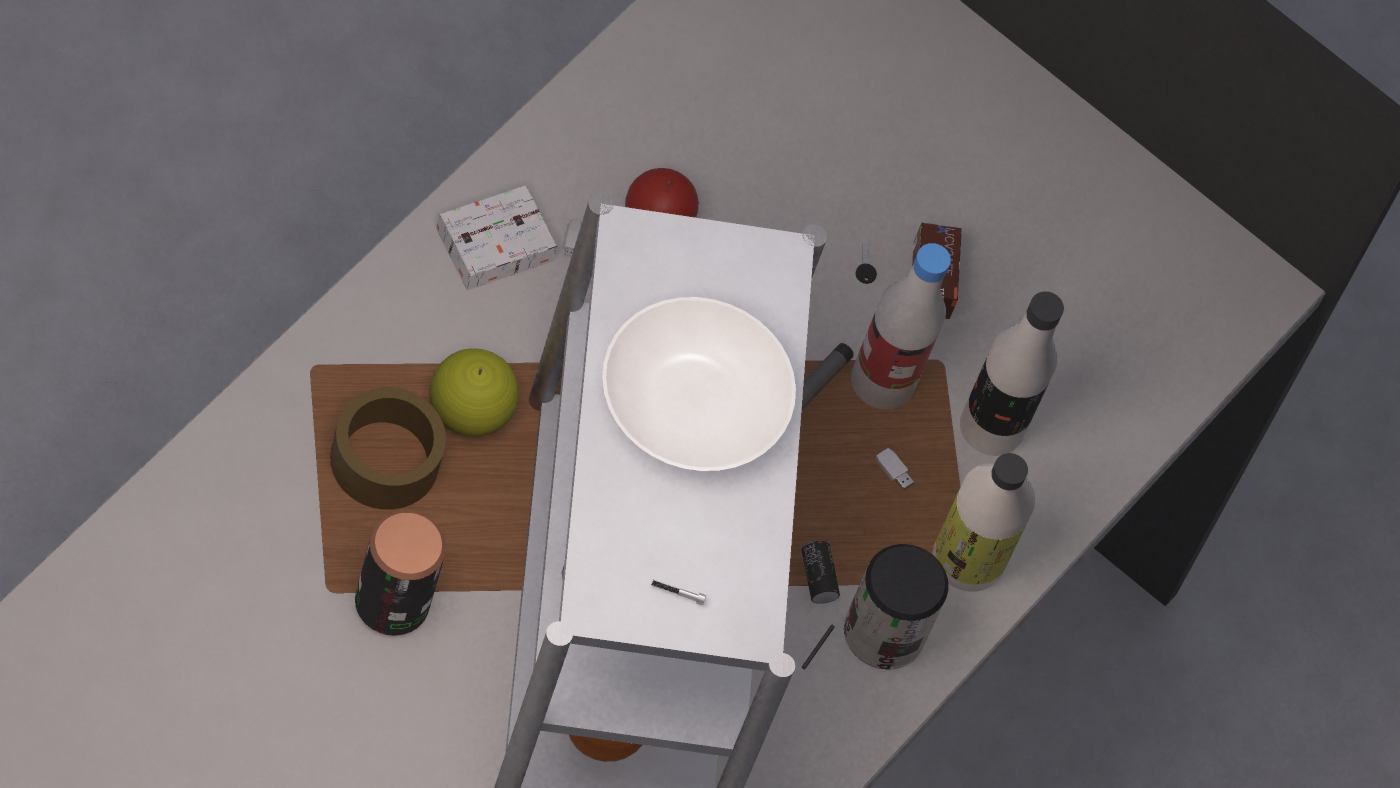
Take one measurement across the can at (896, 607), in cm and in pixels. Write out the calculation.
Real size: about 7.2 cm
Endpoints: (858, 589), (933, 624)
Apparent size = sqrt((933 - 858)^2 + (624 - 589)^2) = 83 px
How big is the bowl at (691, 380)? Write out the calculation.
Real size: about 16.1 cm
Endpoints: (610, 343), (787, 424)
Apparent size = sqrt((787 - 610)^2 + (424 - 343)^2) = 195 px
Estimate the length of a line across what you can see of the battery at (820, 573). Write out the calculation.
Real size: about 5.5 cm
Endpoints: (814, 542), (826, 602)
Apparent size = sqrt((826 - 814)^2 + (602 - 542)^2) = 61 px
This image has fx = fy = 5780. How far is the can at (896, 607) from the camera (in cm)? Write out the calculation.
Distance = focal length * real size / apparent size = 5780 * 7.2 / 83 = 501.4 cm
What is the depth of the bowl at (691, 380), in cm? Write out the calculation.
Distance = focal length * real size / apparent size = 5780 * 16.1 / 195 = 477.2 cm
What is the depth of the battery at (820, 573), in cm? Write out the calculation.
Distance = focal length * real size / apparent size = 5780 * 5.5 / 61 = 521.1 cm
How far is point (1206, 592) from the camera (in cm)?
597.6
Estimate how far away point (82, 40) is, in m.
6.058
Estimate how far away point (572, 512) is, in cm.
473.2
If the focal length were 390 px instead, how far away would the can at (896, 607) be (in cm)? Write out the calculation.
Distance = focal length * real size / apparent size = 390 * 7.2 / 83 = 33.8 cm
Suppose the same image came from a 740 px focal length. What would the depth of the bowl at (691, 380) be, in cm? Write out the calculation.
Distance = focal length * real size / apparent size = 740 * 16.1 / 195 = 61.1 cm
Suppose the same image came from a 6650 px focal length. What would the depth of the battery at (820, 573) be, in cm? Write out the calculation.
Distance = focal length * real size / apparent size = 6650 * 5.5 / 61 = 599.6 cm
